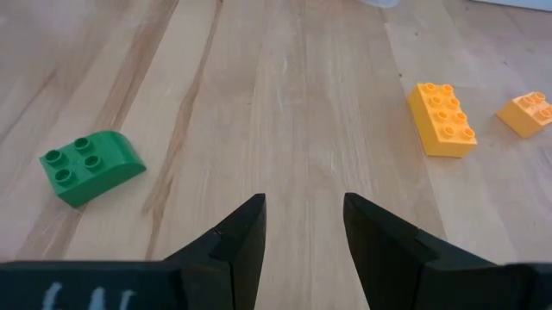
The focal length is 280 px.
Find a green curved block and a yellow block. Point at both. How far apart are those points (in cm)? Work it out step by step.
Green curved block: pixel (89, 166), depth ≈ 15.2 cm
Yellow block: pixel (447, 134), depth ≈ 19.6 cm
Gap in the image plane ≈ 22.4 cm
Depth gap = 19.6 - 15.2 = 4.4 cm
Total distance = √(gap in the image plane² + depth gap²) = √(22.4² + 4.4²) = 22.8 cm
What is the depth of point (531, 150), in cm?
22.5
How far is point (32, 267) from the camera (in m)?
0.036
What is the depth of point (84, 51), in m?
0.231
